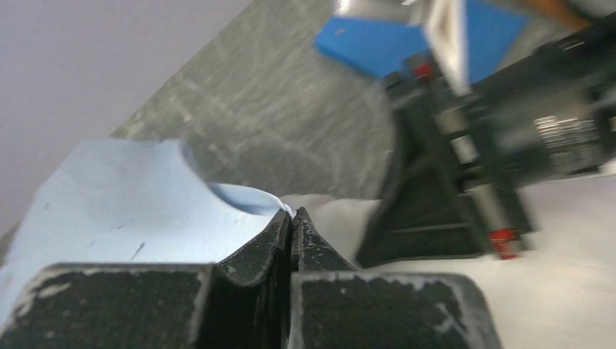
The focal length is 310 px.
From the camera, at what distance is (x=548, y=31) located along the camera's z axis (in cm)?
38.5

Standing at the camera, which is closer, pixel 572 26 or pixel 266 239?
pixel 266 239

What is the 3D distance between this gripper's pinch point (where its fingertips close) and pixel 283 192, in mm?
264

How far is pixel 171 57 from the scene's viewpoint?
0.506 metres

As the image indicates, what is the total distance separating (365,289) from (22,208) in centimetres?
67.6

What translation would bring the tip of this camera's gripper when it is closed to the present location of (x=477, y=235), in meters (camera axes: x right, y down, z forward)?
(0.091, 0.012, 0.006)

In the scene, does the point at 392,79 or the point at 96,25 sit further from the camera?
the point at 96,25

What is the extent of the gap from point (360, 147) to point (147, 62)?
1.176ft

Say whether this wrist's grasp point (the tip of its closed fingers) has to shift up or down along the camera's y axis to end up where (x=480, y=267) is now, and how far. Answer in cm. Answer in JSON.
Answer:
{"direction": "down", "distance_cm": 3.8}

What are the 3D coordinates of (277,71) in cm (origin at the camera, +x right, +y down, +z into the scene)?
(-4.5, -15.9, 47.4)

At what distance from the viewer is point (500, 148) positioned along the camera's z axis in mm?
128

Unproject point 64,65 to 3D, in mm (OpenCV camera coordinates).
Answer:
(-326, -148, 415)

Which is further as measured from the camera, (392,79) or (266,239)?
(392,79)

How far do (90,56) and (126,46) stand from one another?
4.8 centimetres

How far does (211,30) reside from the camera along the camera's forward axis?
0.520 m

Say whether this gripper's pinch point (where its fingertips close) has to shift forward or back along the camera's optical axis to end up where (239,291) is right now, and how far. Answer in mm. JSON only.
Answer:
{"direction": "back", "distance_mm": 107}

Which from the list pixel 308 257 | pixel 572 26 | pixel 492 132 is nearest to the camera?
pixel 308 257

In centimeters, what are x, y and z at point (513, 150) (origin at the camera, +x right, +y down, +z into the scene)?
(8.6, -1.1, 12.9)

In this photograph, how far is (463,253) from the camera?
0.563 feet

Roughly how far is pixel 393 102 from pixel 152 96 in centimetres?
50.2

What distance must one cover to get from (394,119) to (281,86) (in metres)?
0.351

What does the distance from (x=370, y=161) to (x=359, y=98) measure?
0.092 m

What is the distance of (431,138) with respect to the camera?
0.135 metres

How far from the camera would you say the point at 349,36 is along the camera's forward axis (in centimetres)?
43.9

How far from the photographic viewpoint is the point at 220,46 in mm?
520

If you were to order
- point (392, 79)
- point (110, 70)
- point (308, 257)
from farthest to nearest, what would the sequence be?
point (110, 70), point (392, 79), point (308, 257)

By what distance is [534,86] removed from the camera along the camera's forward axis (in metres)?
0.126
